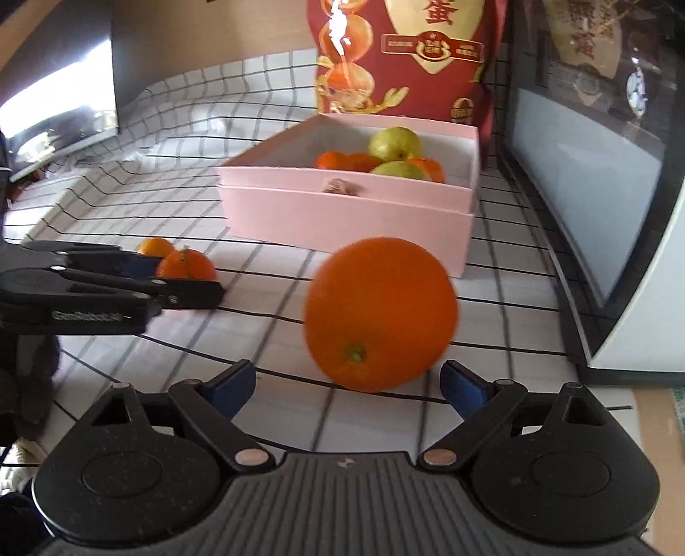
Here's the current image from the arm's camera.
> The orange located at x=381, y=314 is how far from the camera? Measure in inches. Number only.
3.8
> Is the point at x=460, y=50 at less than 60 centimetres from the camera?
Yes
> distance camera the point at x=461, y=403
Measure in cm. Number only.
10.0
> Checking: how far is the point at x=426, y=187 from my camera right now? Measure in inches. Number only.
7.3
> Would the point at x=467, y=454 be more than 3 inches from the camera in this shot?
No
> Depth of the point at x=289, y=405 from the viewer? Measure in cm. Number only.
15.1
